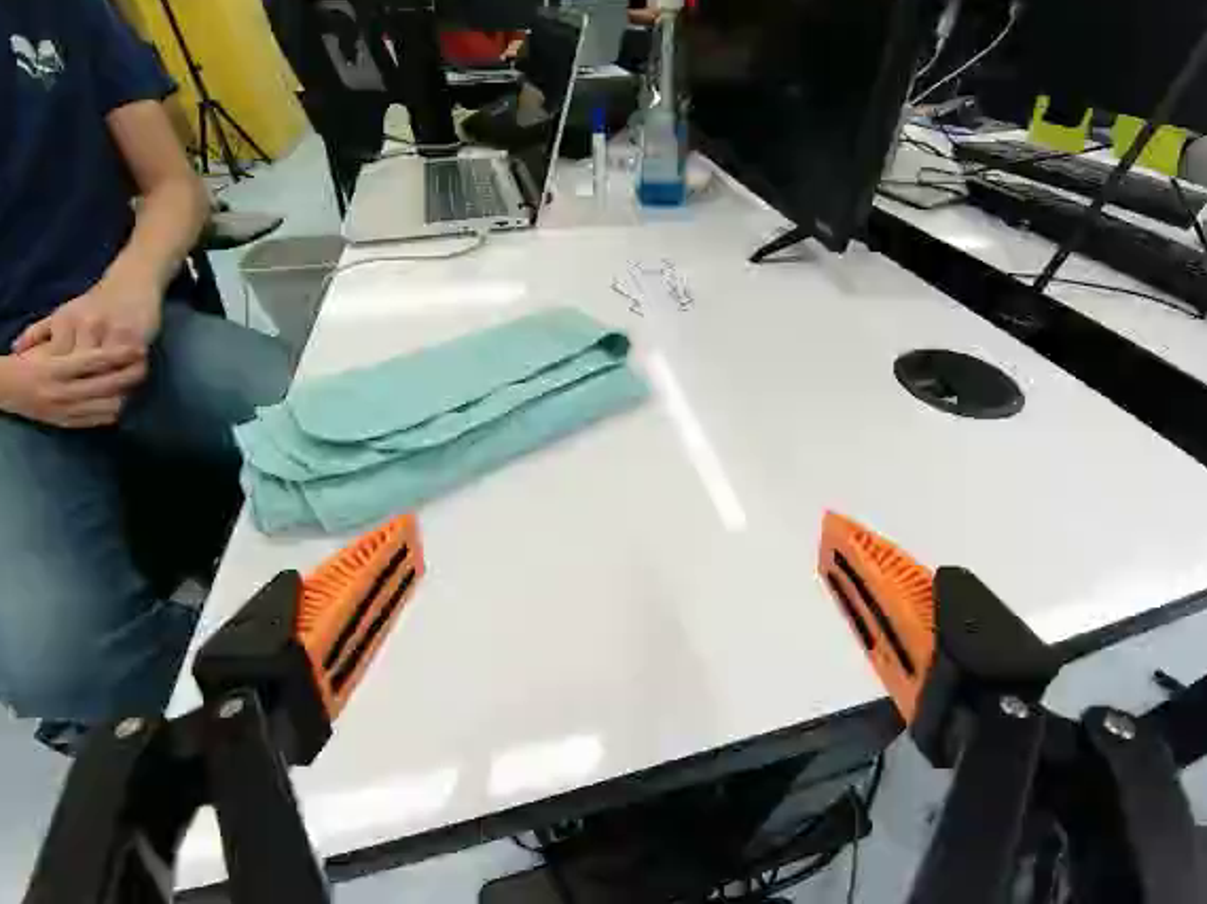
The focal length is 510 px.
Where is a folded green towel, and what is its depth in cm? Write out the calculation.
Position in the image: (447, 416)
Opposite edges: (247, 482), (627, 356)
Size in pixels = √((627 - 247)² + (482 - 356)²) = 400 px
True size ≈ 25.1 cm
Depth = focal length · true size / size in pixels = 510 · 25.1 / 400 = 32.0 cm
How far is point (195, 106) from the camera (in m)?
2.832
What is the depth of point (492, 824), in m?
0.186
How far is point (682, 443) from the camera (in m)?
0.336
